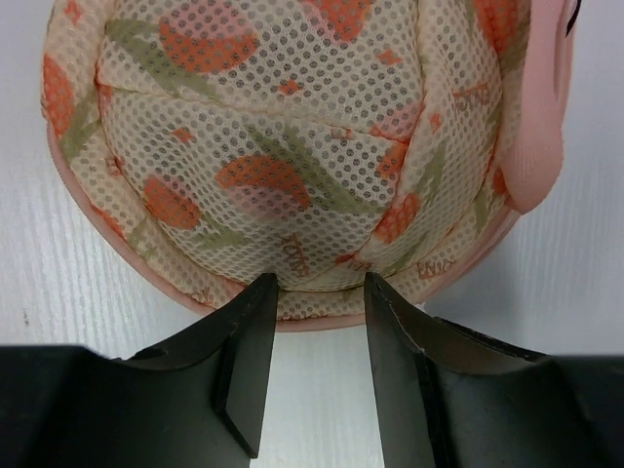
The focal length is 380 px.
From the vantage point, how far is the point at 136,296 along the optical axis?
0.159m

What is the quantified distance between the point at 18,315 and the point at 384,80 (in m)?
0.169

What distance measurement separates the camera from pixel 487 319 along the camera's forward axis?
18.4cm

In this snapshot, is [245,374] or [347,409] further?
[347,409]

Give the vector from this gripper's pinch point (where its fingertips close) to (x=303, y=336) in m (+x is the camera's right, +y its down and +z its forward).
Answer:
(-0.007, 0.032, 0.023)

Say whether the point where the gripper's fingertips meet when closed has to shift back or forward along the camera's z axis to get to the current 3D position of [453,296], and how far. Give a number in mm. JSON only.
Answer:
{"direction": "forward", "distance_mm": 29}

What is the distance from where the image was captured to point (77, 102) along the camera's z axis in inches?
4.80

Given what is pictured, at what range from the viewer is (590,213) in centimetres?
17.9

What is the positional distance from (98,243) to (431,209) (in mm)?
131

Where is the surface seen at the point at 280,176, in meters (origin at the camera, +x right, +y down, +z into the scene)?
(-0.011, -0.015, 0.122)

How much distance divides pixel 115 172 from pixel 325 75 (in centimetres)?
7.9

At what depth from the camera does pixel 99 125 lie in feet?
0.417

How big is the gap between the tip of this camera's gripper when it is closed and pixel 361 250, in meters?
0.021

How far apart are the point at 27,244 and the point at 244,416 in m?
0.119

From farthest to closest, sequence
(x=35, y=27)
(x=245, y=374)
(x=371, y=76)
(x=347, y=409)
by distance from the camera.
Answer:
(x=347, y=409) > (x=35, y=27) > (x=371, y=76) > (x=245, y=374)

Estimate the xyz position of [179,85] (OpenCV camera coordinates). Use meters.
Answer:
(-0.040, -0.041, 0.113)

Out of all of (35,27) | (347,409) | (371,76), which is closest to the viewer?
(371,76)

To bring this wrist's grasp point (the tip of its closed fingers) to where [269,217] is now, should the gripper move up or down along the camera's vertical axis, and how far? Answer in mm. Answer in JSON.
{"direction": "up", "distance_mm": 21}

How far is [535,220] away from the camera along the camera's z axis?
176 millimetres

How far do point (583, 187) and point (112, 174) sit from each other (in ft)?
0.653

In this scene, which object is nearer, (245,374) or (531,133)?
(245,374)

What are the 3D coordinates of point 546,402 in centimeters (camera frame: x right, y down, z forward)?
(2.2, 1.7, 3.5)

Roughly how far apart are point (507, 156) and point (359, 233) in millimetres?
59

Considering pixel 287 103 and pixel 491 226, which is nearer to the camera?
pixel 287 103

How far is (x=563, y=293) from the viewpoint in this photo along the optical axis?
0.186 m

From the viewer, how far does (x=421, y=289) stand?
157 mm

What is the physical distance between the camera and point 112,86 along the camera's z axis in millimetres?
118
